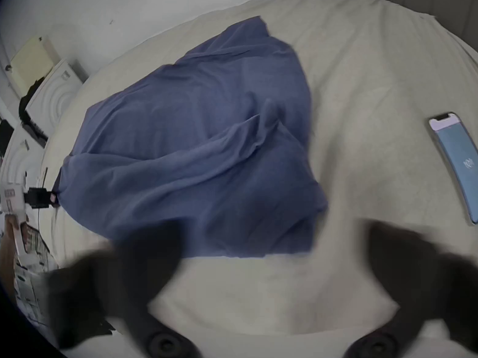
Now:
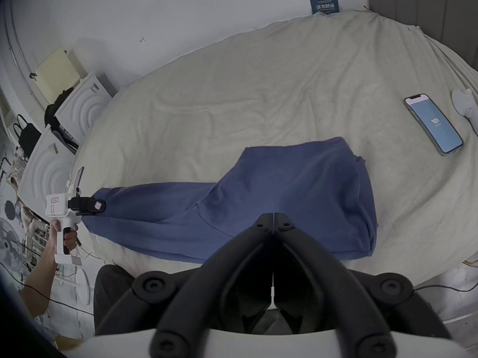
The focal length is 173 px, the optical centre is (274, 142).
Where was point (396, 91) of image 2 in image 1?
[415, 104]
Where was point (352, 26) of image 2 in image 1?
[349, 6]
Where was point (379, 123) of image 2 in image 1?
[387, 167]
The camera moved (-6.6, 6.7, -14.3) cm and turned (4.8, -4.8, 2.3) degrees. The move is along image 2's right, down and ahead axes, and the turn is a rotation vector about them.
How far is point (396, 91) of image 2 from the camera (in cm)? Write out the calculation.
In image 1: (415, 104)
Lens distortion: too large to triangulate
Depth by eye: about 31.0 cm
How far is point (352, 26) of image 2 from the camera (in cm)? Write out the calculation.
In image 1: (349, 6)
Lens distortion: too large to triangulate
Depth by eye: about 56.2 cm
